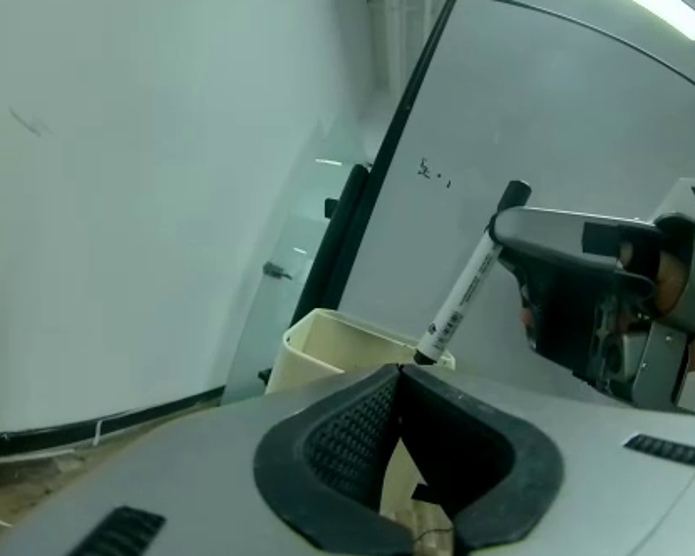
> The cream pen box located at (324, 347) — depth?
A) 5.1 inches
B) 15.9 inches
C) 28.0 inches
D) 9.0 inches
D
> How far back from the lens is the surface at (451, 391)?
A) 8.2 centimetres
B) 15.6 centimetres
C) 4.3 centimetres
A
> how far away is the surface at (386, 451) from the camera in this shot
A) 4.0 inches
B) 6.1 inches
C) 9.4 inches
A
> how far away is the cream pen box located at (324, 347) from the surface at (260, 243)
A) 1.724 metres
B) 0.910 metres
A
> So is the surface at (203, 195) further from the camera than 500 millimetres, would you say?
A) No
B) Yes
B
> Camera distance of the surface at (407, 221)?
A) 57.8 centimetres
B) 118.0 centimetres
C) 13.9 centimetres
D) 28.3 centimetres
D
